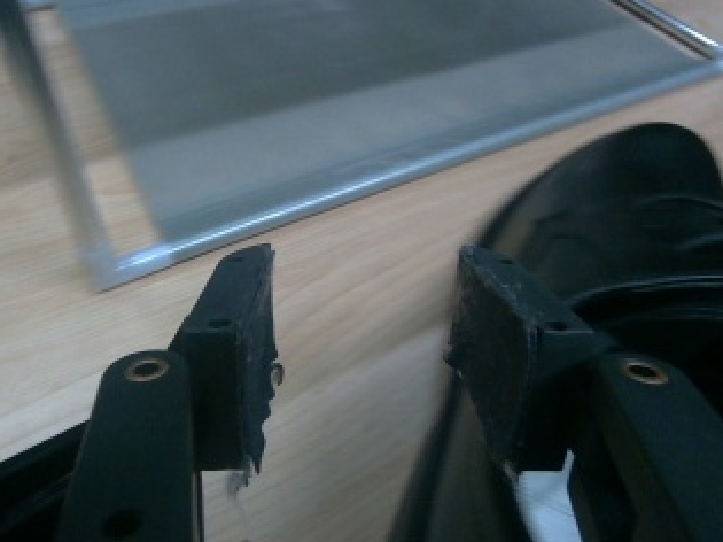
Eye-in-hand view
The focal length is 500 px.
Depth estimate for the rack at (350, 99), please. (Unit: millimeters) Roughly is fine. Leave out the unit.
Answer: 320
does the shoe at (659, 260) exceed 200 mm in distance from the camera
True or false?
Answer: false
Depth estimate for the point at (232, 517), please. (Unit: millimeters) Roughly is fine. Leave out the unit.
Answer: 170
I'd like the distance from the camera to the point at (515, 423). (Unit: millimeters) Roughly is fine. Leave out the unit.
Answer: 81
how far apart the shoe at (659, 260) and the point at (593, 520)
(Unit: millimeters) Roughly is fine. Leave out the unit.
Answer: 77
